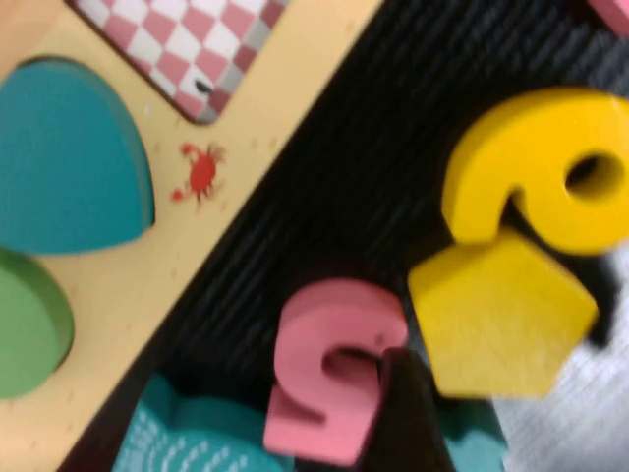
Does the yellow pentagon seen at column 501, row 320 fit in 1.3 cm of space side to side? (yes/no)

no

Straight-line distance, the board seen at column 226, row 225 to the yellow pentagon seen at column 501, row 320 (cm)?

6

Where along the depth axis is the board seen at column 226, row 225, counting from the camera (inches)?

5

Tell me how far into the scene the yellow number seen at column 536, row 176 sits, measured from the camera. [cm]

10

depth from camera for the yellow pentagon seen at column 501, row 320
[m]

0.12

